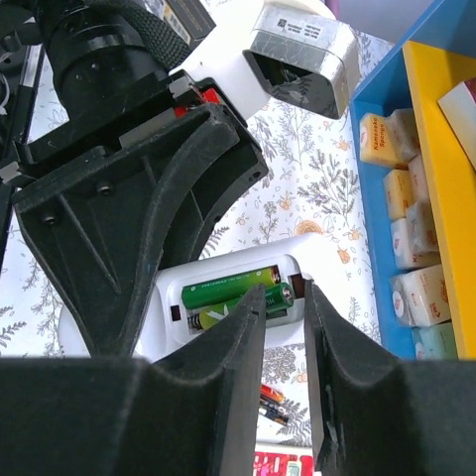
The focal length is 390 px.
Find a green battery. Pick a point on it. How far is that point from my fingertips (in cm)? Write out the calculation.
Where the fingertips would meet: at (285, 292), depth ≈ 14.9 cm
Green battery: at (216, 292), depth ≈ 16.6 cm
Ahead = object depth - fingertip depth = 16.6 - 14.9 = 1.7 cm
Right of the fingertips ≈ -2.9 cm
Down from the fingertips ≈ 0.2 cm
Straight-line distance = sqrt(ahead^2 + right^2 + down^2) = sqrt(1.7^2 + (-2.9)^2 + 0.2^2) = 3.4 cm
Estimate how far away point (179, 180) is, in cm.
16.0
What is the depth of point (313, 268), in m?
0.159
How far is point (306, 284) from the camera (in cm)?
14.4
